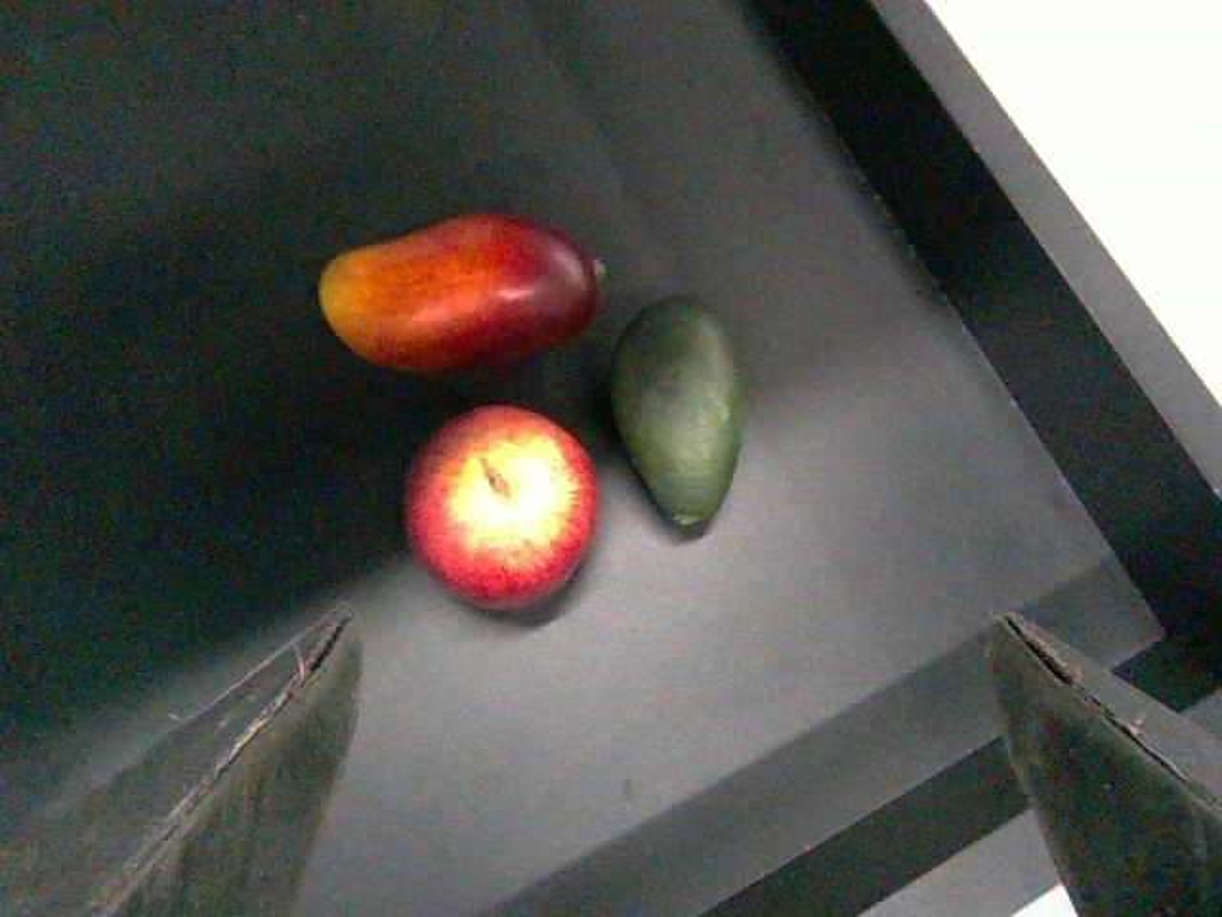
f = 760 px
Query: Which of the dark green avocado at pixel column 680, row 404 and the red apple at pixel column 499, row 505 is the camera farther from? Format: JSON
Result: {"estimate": "dark green avocado"}
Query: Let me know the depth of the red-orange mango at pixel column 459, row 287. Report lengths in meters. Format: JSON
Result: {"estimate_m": 0.320}
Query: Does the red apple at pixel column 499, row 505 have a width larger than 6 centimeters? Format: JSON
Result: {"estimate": true}
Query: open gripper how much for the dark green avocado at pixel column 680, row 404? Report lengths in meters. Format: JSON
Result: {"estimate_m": 0.055}
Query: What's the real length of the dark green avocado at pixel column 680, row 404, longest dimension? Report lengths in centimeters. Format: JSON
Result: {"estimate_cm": 10.2}
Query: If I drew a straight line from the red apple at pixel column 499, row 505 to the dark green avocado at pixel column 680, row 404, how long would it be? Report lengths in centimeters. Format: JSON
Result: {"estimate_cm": 9.6}
